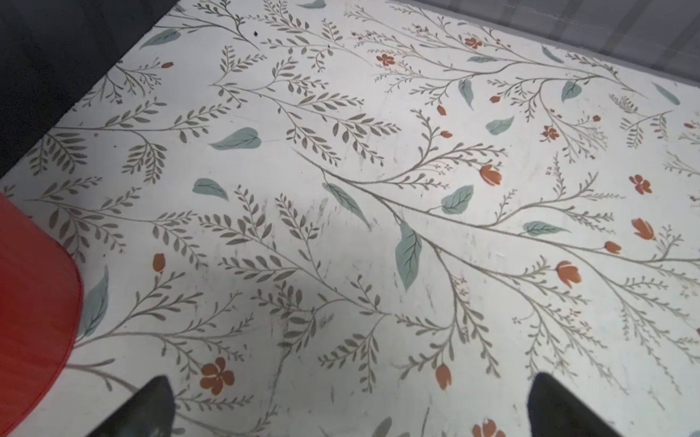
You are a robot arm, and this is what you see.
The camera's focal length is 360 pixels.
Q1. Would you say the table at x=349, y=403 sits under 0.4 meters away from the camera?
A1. Yes

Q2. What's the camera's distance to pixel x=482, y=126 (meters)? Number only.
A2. 0.272

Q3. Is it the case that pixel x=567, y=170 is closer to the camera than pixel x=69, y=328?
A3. No

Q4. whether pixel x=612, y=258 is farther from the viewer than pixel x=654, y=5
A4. No

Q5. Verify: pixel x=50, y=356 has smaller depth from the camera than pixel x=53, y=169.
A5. Yes

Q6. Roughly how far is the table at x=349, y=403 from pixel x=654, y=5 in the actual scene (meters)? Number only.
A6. 0.433

